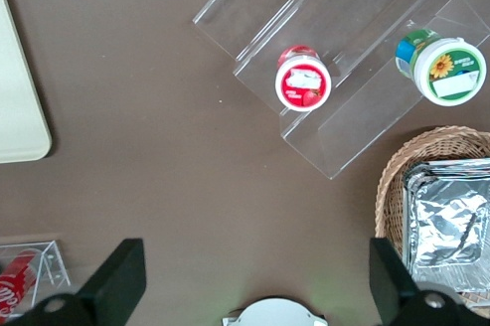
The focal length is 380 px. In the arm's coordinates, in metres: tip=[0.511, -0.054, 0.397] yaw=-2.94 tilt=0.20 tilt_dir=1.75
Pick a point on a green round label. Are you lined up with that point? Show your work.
Green round label: at (453, 76)
Where the gripper would land: (274, 87)
Gap right in the image ≈ 0.147 m
Gap up in the image ≈ 0.022 m
Image right, in the arm's axes = (cos(yaw), sin(yaw)) = (cos(-2.94), sin(-2.94)) = (-0.980, -0.200)
Image up, in the arm's axes = (-sin(yaw), cos(yaw)) = (0.200, -0.980)
Move = gap right · image right + gap up · image up = 0.147 · (-0.980, -0.200) + 0.022 · (0.200, -0.980) = (-0.140, -0.051) m
Target = tip + move = (0.511, -0.054) + (-0.140, -0.051) = (0.371, -0.105) m
Length of the move = √((-0.140)² + (-0.051)²) = 0.149 m
Lined up (within 0.02 m)? 0.149 ≥ 0.02, so no
